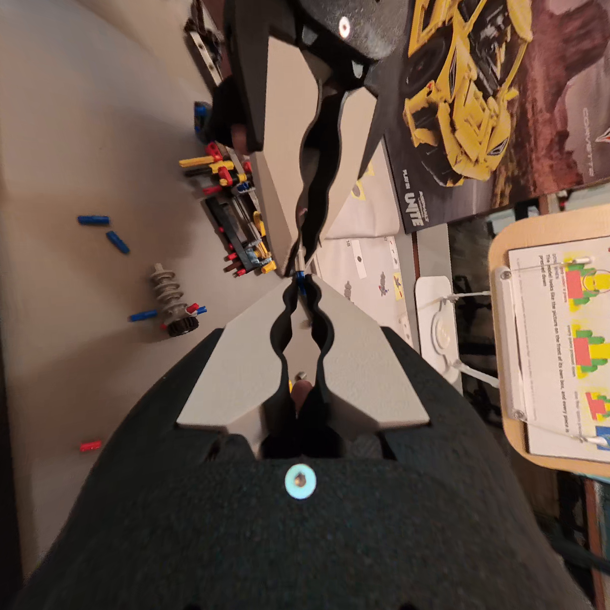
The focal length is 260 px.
> How far does the camera sit from the spot at pixel (49, 388)? I need it in centimeters. Roughly is fine. Spell it out.
Fifteen centimetres
> Distance of the spot at pixel (275, 109) from camera < 9 centimetres? Return a boolean.
False
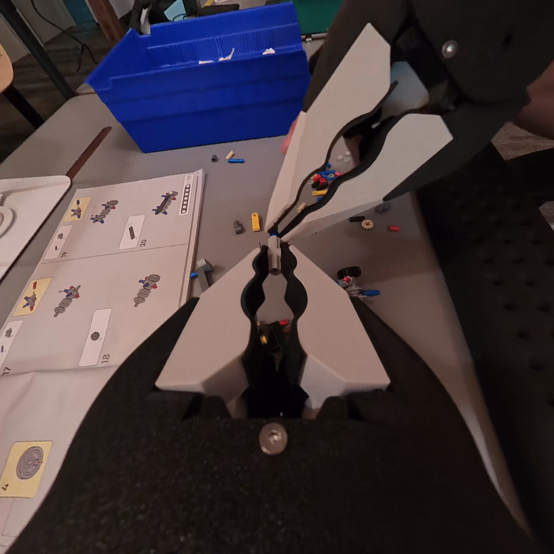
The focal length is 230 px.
> How far does the camera sit from the spot at pixel (461, 293)? I need it in centimeters. Roughly is fine. Spell it out.
Twenty centimetres
> Distance of the spot at pixel (136, 205) from camera < 60 centimetres? Return a boolean.
True
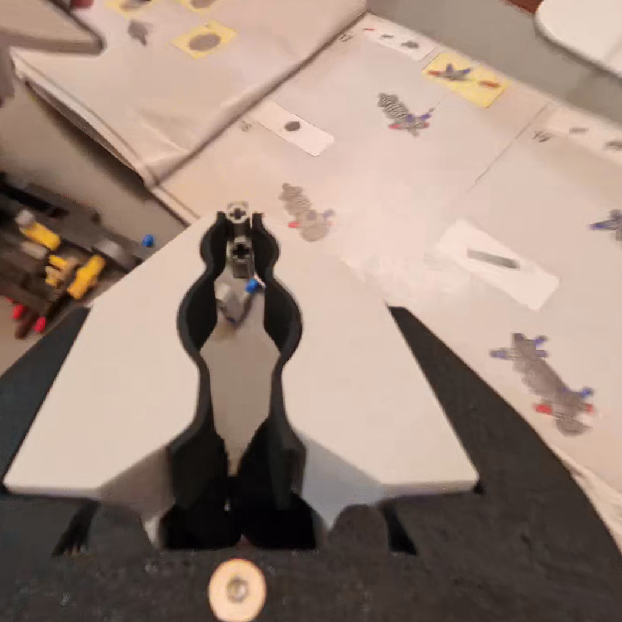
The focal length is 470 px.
> How far does the camera sit from the spot at pixel (7, 260)? I need it in centimeters. Roughly is fine. Spell it out.
Twenty-four centimetres
> Distance of the spot at pixel (60, 259) from camera < 50 centimetres? Return a boolean.
True
